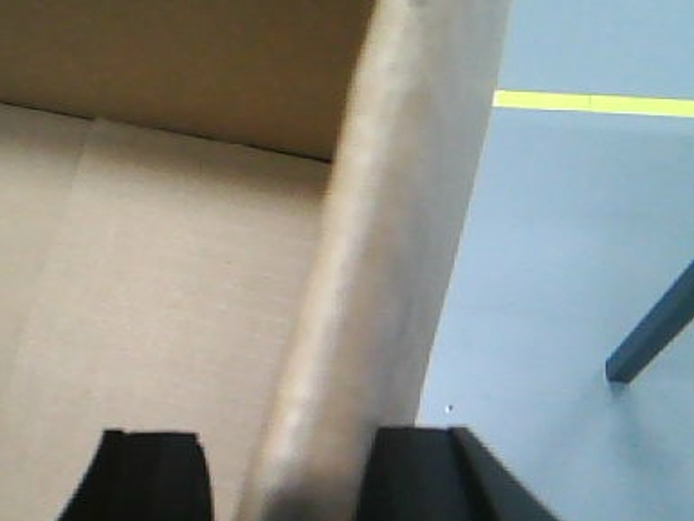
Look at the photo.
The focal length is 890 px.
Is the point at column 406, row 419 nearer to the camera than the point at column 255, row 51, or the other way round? point at column 406, row 419
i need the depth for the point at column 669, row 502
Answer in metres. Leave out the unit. 1.082
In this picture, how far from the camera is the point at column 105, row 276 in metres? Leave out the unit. 0.329
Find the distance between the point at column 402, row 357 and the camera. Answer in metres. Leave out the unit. 0.121
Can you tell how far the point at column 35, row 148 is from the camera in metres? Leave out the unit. 0.342
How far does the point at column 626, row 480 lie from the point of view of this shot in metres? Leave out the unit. 1.083
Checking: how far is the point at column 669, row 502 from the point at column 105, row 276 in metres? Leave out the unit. 0.925
